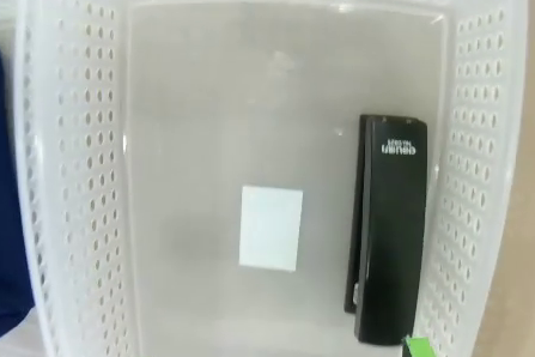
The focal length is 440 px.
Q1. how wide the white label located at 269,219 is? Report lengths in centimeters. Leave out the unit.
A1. 3.4

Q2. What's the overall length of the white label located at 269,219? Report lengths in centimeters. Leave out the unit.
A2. 5.0

